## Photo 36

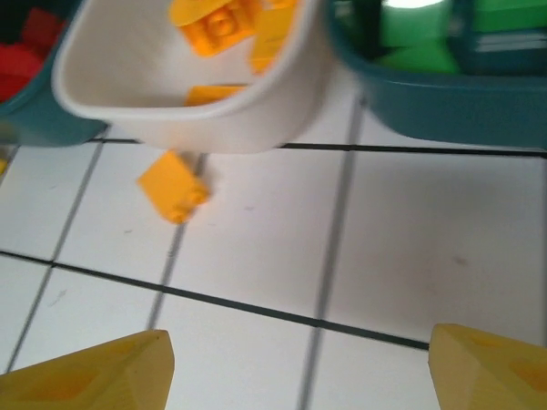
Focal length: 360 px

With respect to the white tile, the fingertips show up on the left side of the frame.
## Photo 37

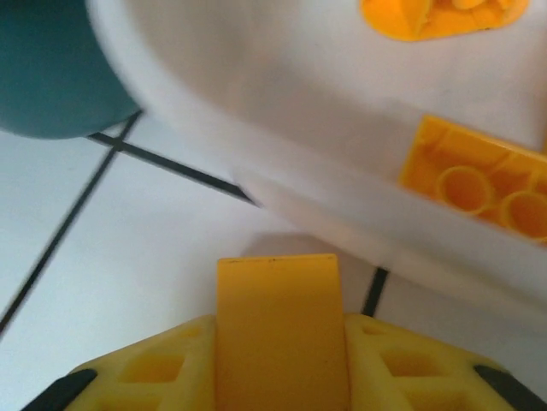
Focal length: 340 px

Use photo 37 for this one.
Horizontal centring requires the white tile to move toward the right.
